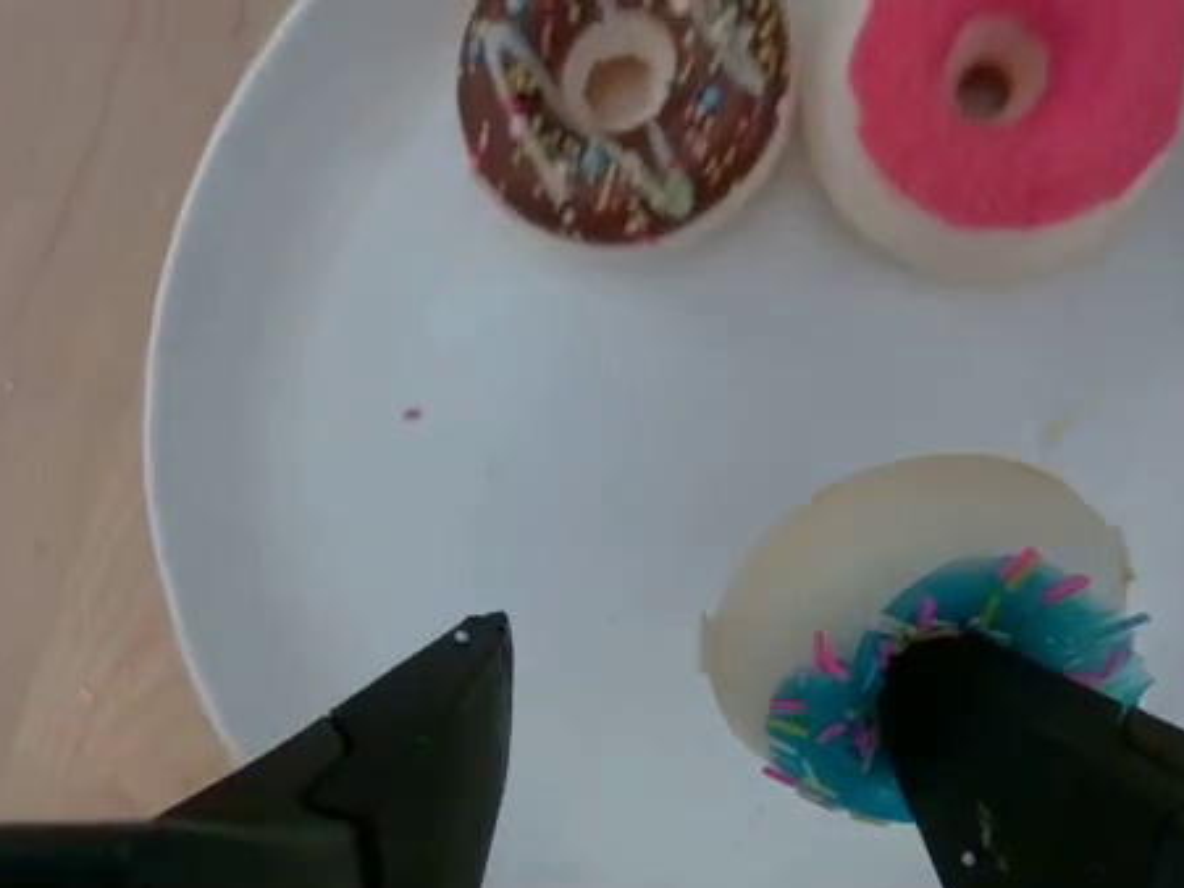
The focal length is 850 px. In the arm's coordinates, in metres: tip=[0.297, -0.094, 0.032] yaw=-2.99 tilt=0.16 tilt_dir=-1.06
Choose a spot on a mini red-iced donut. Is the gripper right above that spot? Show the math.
Mini red-iced donut: at (996, 109)
Spot straight below the gripper: (680, 549)
Gap right in the picture ≈ 0.042 m
Gap up in the picture ≈ 0.066 m
Picture right, in the arm's axes = (cos(yaw), sin(yaw)) = (cos(-2.99), sin(-2.99)) = (-0.989, -0.151)
Picture up, in the arm's axes = (-sin(yaw), cos(yaw)) = (0.151, -0.989)
Move = gap right · picture right + gap up · picture up = 0.042 · (-0.989, -0.151) + 0.066 · (0.151, -0.989) = (-0.032, -0.072) m
New position = tip + move = (0.297, -0.094) + (-0.032, -0.072) = (0.265, -0.166) m
Length of the move = √((-0.032)² + (-0.072)²) = 0.079 m
Lined up (within 0.02 m)? 0.079 ≥ 0.02, so no
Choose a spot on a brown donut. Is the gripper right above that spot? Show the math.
Brown donut: at (610, 174)
Spot straight below the gripper: (680, 549)
Gap right in the picture ≈ -0.010 m
Gap up in the picture ≈ 0.058 m
Picture right, in the arm's axes = (cos(yaw), sin(yaw)) = (cos(-2.99), sin(-2.99)) = (-0.989, -0.151)
Picture up, in the arm's axes = (-sin(yaw), cos(yaw)) = (0.151, -0.989)
Move = gap right · picture right + gap up · picture up = -0.010 · (-0.989, -0.151) + 0.058 · (0.151, -0.989) = (0.019, -0.056) m
New position = tip + move = (0.297, -0.094) + (0.019, -0.056) = (0.316, -0.150) m
Length of the move = √(0.019² + (-0.056)²) = 0.059 m
Lined up (within 0.02 m)? 0.059 ≥ 0.02, so no
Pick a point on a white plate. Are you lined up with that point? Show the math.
White plate: at (649, 392)
Spot straight below the gripper: (680, 549)
Gap right in the picture ≈ -0.005 m
Gap up in the picture ≈ 0.026 m
Picture right, in the arm's axes = (cos(yaw), sin(yaw)) = (cos(-2.99), sin(-2.99)) = (-0.989, -0.151)
Picture up, in the arm's axes = (-sin(yaw), cos(yaw)) = (0.151, -0.989)
Move = gap right · picture right + gap up · picture up = -0.005 · (-0.989, -0.151) + 0.026 · (0.151, -0.989) = (0.009, -0.025) m
New position = tip + move = (0.297, -0.094) + (0.009, -0.025) = (0.306, -0.119) m
Length of the move = √(0.009² + (-0.025)²) = 0.027 m
Lined up (within 0.02 m)? 0.027 ≥ 0.02, so no
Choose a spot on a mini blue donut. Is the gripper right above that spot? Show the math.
Mini blue donut: at (1006, 600)
Spot straight below the gripper: (680, 549)
Gap right in the picture ≈ 0.035 m
Gap up in the picture ≈ 0.009 m, ignoring height (the point only appears below the landing spot because of the viewpoint)
Picture right, in the arm's axes = (cos(yaw), sin(yaw)) = (cos(-2.99), sin(-2.99)) = (-0.989, -0.151)
Picture up, in the arm's axes = (-sin(yaw), cos(yaw)) = (0.151, -0.989)
Move = gap right · picture right + gap up · picture up = 0.035 · (-0.989, -0.151) + 0.009 · (0.151, -0.989) = (-0.033, -0.014) m
New position = tip + move = (0.297, -0.094) + (-0.033, -0.014) = (0.264, -0.108) m
Length of the move = √((-0.033)² + (-0.014)²) = 0.036 m
Lined up (within 0.02 m)? 0.036 ≥ 0.02, so no
